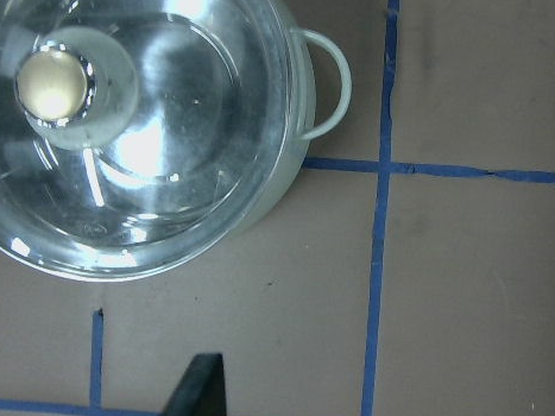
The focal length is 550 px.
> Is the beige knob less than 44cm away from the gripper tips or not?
Yes
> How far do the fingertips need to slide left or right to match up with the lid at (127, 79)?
Left: 13.9cm
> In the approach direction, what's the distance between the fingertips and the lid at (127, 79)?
16.4cm
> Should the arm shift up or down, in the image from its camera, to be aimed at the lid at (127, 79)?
Up
